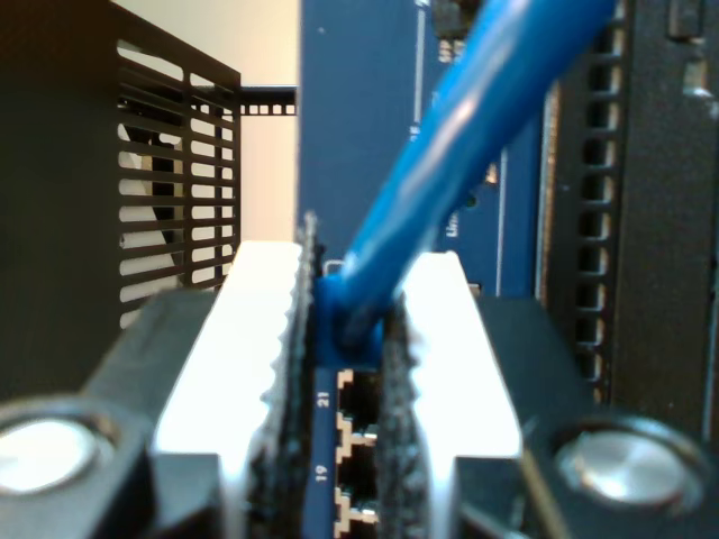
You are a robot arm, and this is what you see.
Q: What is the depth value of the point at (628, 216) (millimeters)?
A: I'd estimate 117 mm.
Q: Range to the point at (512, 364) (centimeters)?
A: Close to 7.9 cm.
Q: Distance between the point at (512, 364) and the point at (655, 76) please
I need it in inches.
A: Looks like 2.6 in.
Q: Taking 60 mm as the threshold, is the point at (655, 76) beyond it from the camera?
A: yep
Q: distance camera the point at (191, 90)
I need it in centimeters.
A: The point at (191, 90) sits about 49.3 cm away.
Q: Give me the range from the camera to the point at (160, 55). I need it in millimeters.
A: About 440 mm.
